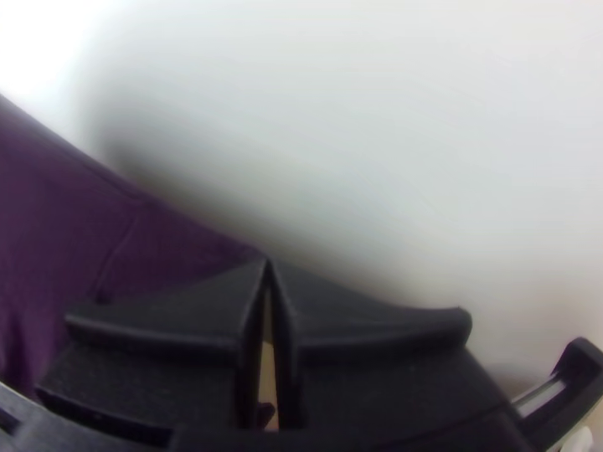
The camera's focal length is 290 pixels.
I'd like the distance from the camera to the spot at [114, 53]. (Unit: centimeters)
=> 23 centimetres
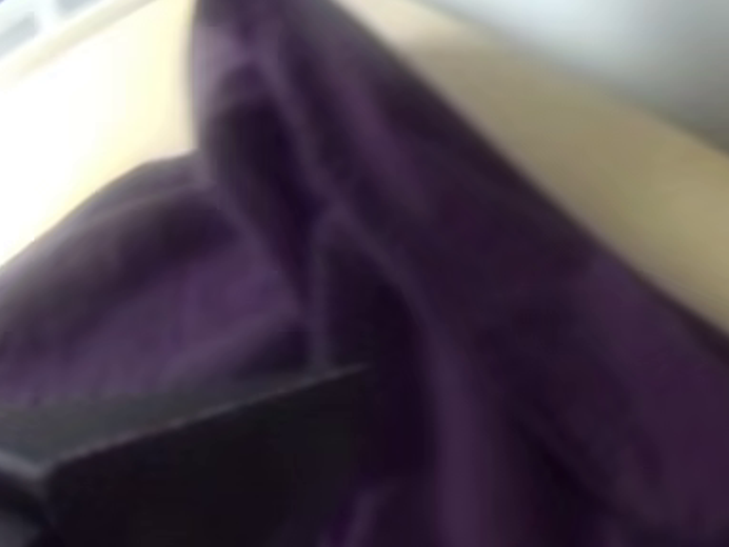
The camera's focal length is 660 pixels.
I'd like the distance from the camera to the spot at [623, 161]. (Unit: centimeters)
=> 36 centimetres
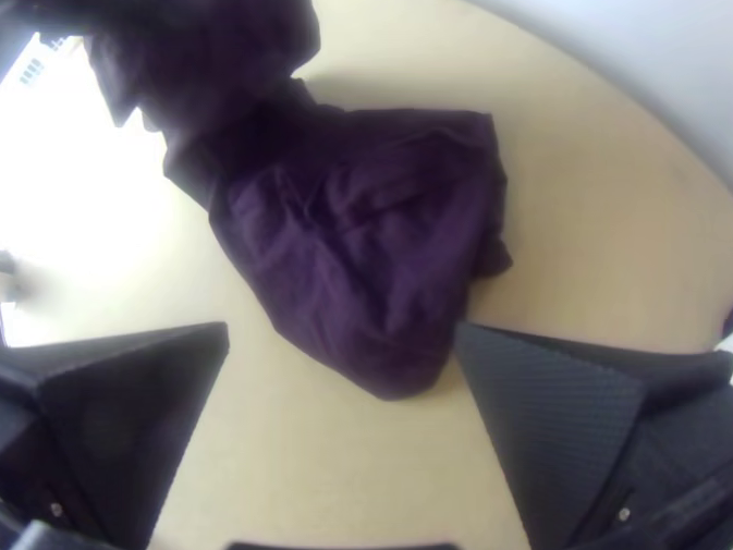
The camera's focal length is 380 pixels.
I'd like the distance from the camera to the spot at [606, 220]. (Unit: centimeters)
=> 28 centimetres
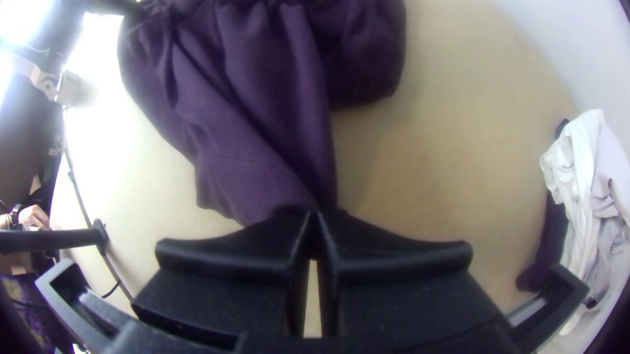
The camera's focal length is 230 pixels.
I'd like the distance from the camera to the spot at [420, 44]. (Unit: centimeters)
=> 23 centimetres
